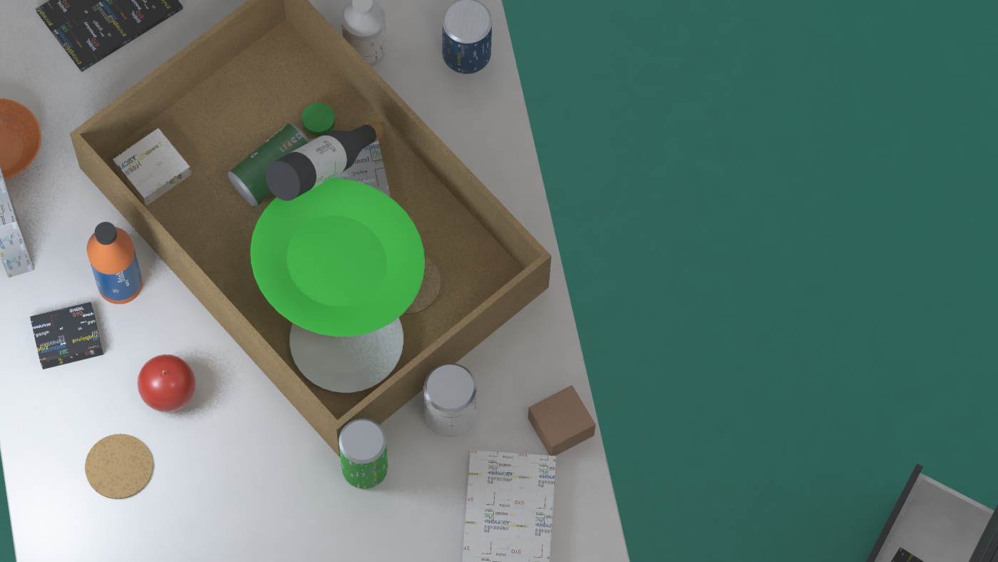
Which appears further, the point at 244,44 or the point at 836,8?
the point at 836,8

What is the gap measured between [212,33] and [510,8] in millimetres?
1299

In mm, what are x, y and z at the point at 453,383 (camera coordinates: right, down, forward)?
(-64, 144, 3919)

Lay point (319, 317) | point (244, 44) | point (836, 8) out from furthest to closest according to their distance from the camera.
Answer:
point (836, 8) > point (244, 44) > point (319, 317)

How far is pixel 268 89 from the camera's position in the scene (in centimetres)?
420.6

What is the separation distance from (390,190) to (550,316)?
30.8 centimetres

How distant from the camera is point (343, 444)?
12.696 ft

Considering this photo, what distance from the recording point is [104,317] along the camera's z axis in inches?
160.08

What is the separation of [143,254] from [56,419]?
0.919 feet

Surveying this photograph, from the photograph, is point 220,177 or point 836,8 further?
point 836,8

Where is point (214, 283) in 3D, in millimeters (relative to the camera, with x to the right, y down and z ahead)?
(-416, 4, 4086)

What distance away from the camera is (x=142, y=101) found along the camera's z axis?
13.495 ft

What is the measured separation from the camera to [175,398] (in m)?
3.96

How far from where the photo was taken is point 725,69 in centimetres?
527.9

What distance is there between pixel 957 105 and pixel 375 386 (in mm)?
1682

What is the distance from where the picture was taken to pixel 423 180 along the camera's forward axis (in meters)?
4.15

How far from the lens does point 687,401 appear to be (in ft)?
16.49

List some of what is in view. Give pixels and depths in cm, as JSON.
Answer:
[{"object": "book", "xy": [102, 24], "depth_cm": 423.5}, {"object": "bottle", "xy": [114, 264], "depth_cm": 394.6}]
